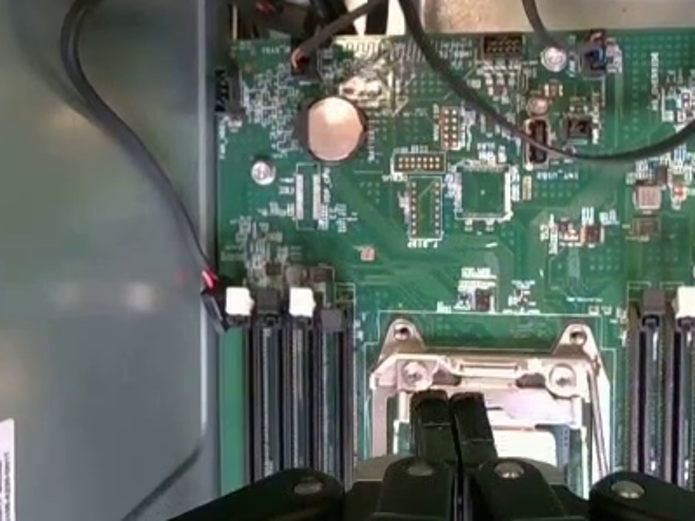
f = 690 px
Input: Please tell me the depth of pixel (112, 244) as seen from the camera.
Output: Roughly 17.4 cm.
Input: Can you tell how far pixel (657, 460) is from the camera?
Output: That's 21.1 cm.
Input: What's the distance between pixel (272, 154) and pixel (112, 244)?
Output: About 7.1 cm.
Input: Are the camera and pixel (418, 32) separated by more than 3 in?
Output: Yes
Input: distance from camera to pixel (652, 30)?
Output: Approximately 20.0 cm.
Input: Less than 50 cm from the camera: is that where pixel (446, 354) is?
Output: Yes
